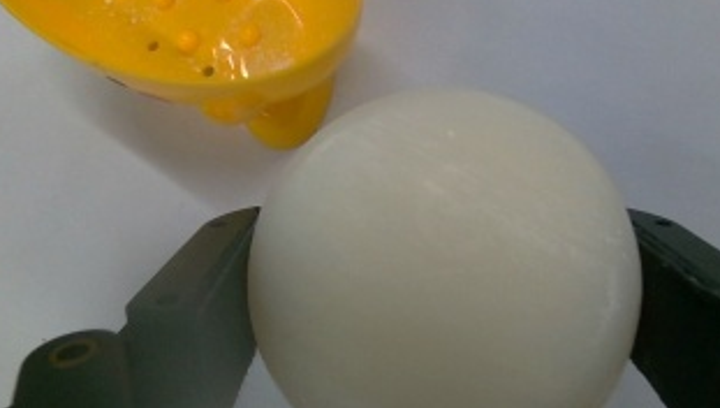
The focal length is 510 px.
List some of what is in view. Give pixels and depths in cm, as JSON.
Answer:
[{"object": "bowl", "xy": [172, 5], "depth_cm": 17.0}, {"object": "ball", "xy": [445, 283], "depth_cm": 7.3}]

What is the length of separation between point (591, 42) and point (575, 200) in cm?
11.4

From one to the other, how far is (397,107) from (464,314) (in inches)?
1.36

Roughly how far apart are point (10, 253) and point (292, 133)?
0.11m

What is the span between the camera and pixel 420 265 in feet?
0.24

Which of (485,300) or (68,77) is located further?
(68,77)

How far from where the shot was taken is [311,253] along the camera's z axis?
7.9 cm

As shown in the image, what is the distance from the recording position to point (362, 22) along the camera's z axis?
187mm

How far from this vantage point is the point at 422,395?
73mm

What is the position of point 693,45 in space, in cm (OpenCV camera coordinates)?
(11.0, -5.2, 15.8)

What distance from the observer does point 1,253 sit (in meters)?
0.19

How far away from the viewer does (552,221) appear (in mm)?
74

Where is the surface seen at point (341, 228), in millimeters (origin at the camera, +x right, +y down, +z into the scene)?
(-3, 4, 77)

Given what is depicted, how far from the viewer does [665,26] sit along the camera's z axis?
16.2 cm

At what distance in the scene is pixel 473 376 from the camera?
0.07 meters

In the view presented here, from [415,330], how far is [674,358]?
0.134 ft

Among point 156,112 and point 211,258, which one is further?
point 156,112
